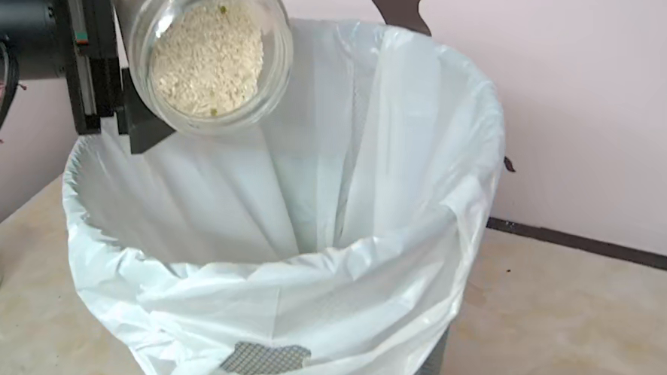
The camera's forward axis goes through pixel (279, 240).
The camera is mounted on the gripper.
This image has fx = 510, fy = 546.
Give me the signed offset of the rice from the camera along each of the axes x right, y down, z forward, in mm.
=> [-31, -75, 251]
